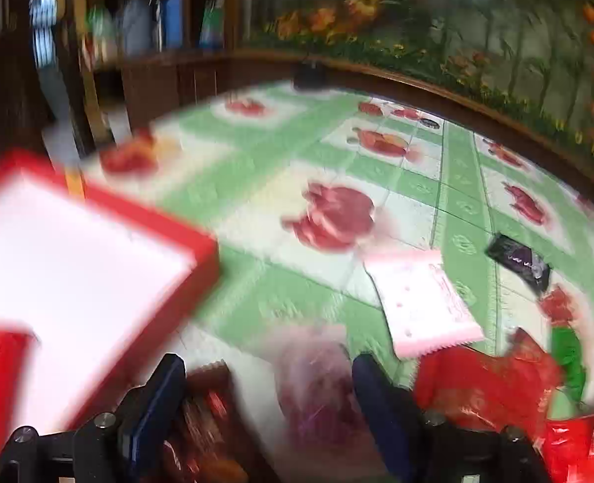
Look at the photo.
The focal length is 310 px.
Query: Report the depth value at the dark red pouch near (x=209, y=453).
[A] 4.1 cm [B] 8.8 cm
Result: B
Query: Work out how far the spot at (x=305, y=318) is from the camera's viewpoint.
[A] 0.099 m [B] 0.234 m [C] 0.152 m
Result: C
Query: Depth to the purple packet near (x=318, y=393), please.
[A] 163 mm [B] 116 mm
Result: B
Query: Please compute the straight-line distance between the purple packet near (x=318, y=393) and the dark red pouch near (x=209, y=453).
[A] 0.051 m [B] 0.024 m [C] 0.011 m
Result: A
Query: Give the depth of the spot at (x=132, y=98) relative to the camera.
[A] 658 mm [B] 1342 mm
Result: B
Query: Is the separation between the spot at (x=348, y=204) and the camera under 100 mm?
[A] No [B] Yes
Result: A
